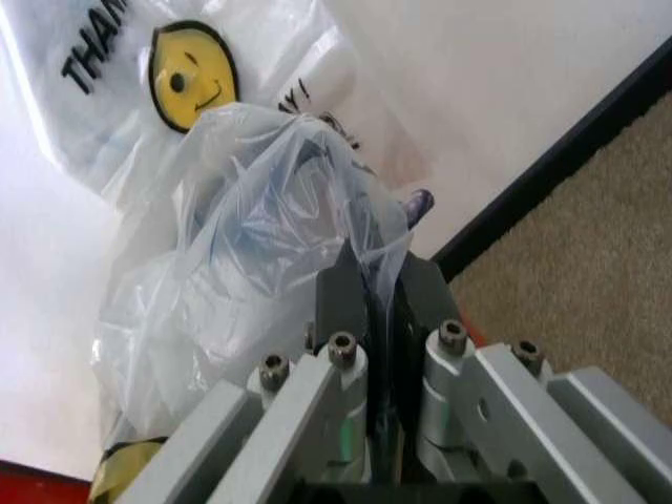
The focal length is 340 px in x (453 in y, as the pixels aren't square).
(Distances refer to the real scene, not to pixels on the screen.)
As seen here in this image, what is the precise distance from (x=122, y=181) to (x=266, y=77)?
0.647 feet

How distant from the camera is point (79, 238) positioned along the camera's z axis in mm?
432

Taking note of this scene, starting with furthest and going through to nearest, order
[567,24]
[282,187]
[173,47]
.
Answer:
[567,24], [173,47], [282,187]

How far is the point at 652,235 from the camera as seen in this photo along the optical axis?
0.364 metres

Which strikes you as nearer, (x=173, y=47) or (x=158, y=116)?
(x=173, y=47)

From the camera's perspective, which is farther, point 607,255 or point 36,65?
point 607,255

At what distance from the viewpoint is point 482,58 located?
0.360 metres

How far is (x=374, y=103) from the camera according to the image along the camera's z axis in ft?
0.922

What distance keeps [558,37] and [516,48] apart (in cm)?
4.5

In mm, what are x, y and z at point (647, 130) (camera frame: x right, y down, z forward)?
(374, -109, 397)

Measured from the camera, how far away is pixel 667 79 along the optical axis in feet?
1.267

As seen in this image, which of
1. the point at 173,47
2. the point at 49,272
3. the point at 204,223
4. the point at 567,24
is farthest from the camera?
the point at 49,272

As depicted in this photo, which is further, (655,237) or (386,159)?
(655,237)

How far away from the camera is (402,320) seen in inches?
3.97

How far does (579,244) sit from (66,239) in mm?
643

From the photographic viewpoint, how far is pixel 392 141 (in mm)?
298

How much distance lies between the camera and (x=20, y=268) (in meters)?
0.446

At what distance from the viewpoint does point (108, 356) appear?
0.193 m

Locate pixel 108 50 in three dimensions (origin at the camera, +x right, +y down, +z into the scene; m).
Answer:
(-0.210, -0.144, 0.320)

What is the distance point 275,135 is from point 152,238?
88 millimetres

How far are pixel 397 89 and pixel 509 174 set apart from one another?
18.4 centimetres

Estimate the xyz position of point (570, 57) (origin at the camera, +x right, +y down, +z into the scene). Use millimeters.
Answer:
(263, -161, 368)

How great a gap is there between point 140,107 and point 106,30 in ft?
0.184
